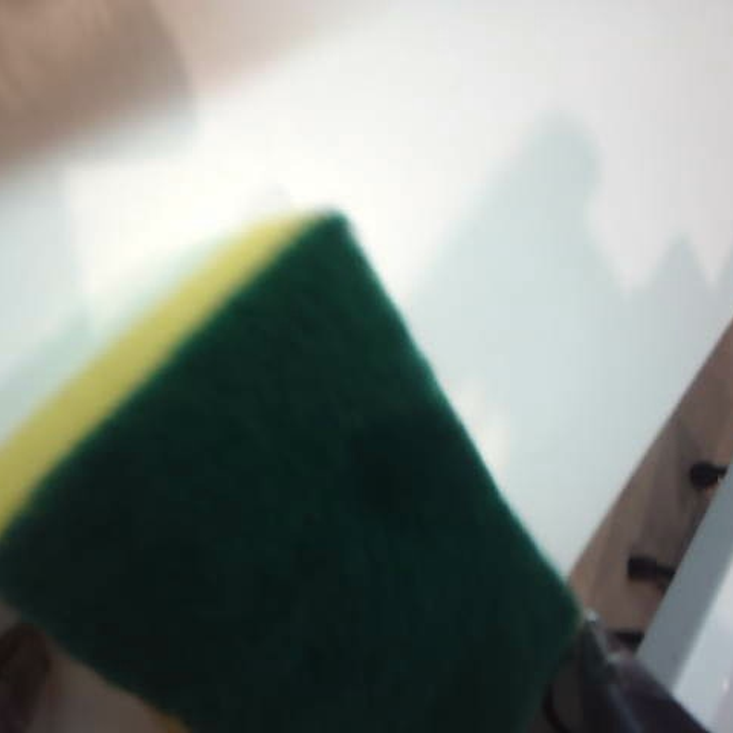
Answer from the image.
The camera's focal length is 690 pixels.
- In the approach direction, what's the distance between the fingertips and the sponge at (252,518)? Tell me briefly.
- About 2.5 centimeters along the axis.
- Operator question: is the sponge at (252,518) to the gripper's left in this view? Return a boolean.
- True
